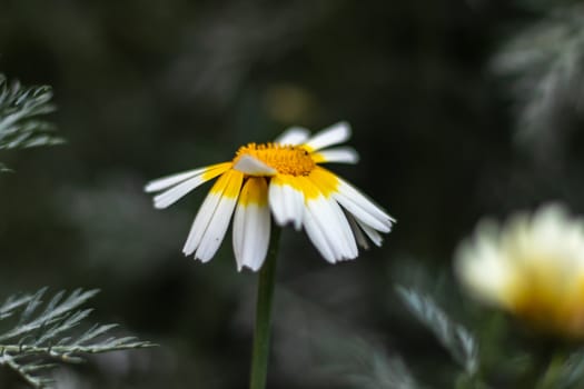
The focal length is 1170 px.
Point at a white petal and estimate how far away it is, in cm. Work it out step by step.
Location: (213, 217)
Endpoints: (195, 257), (235, 171)
Size in pixels = sqrt((235 - 195)**2 + (257 - 171)**2) = 95 px
Actual size ~ 1.8 cm
Depth = focal length * actual size / size in pixels = 1170 * 1.8 / 95 = 22.2 cm
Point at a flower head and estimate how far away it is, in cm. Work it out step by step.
Location: (280, 196)
Endpoints: (156, 202), (389, 216)
Size in pixels = sqrt((389 - 156)**2 + (216 - 202)**2) = 233 px
Actual size ~ 4.4 cm
Depth = focal length * actual size / size in pixels = 1170 * 4.4 / 233 = 22.1 cm
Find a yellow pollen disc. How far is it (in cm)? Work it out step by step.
Location: (280, 157)
Endpoints: (237, 150), (315, 165)
Size in pixels = sqrt((315 - 237)**2 + (165 - 150)**2) = 79 px
Actual size ~ 1.6 cm
Depth = focal length * actual size / size in pixels = 1170 * 1.6 / 79 = 23.7 cm
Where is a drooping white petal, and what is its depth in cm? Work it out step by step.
Location: (251, 225)
Endpoints: (249, 268), (255, 178)
Size in pixels = sqrt((255 - 249)**2 + (268 - 178)**2) = 90 px
Actual size ~ 1.7 cm
Depth = focal length * actual size / size in pixels = 1170 * 1.7 / 90 = 22.1 cm
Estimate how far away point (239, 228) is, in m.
0.215
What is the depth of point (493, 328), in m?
0.273
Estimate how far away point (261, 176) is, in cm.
22.3
